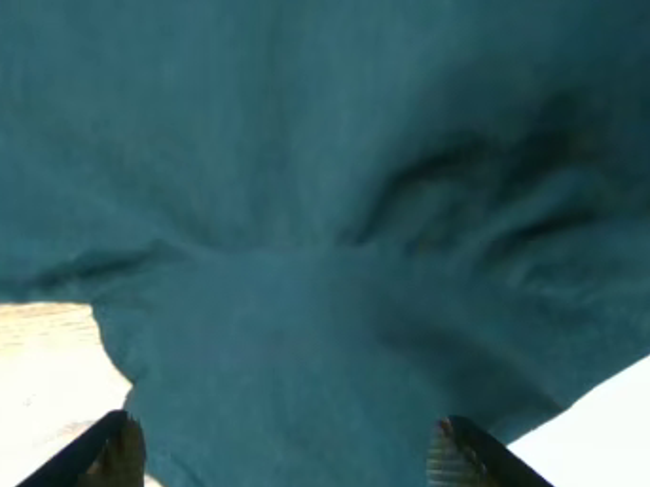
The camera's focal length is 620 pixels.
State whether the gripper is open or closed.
Open
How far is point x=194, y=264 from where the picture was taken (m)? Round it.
0.23 metres.
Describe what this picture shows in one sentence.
A wrinkled dark teal cloth fills most of the view, with a pale wood-like surface at lower left, a bright white area at lower right, and two dark gripper fingertips at the bottom edge.
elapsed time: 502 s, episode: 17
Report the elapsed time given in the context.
The elapsed time is 502 s.
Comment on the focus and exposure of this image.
Blurry, with overexposed areas in the lower corners
